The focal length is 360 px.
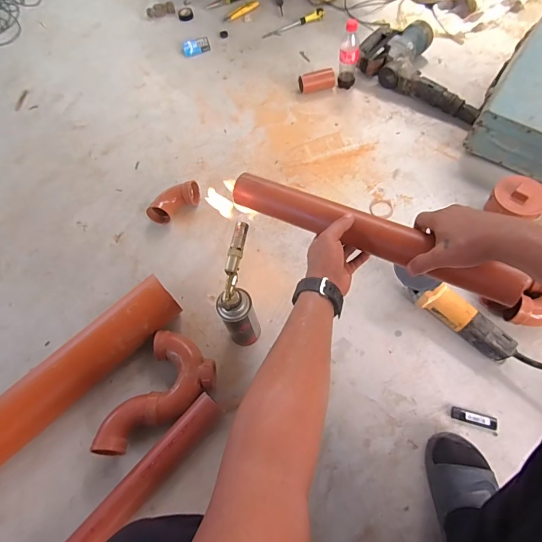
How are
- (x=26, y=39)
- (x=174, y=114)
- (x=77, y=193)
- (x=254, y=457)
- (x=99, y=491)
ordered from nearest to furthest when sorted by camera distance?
(x=254, y=457), (x=99, y=491), (x=77, y=193), (x=174, y=114), (x=26, y=39)

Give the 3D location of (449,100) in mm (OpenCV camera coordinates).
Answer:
(493, -470, 1000)

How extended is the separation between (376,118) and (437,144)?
0.186m

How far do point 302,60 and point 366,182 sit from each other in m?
0.538

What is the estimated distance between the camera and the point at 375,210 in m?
0.907

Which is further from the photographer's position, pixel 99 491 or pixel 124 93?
pixel 124 93

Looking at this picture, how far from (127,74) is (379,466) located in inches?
52.62

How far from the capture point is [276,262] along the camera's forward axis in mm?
865

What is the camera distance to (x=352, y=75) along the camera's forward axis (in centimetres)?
110.0

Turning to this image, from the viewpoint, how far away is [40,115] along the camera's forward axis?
45.17 inches

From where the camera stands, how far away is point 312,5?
4.283 feet

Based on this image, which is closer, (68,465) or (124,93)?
(68,465)

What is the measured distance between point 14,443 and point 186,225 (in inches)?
22.26

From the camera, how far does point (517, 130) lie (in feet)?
2.736

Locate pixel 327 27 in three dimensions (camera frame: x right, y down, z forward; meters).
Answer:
(0.194, -0.841, 1.252)

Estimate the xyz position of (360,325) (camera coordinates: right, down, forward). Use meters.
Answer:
(0.190, 0.115, 0.771)

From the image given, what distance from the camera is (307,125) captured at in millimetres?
1068

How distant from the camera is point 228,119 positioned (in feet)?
3.588

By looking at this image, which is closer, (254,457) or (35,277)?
(254,457)

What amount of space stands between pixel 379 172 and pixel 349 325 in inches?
17.19

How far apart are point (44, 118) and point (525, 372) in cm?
144.2

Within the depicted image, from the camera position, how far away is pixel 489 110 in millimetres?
847

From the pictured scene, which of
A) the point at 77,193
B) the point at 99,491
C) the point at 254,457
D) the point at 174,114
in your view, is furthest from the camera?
the point at 174,114
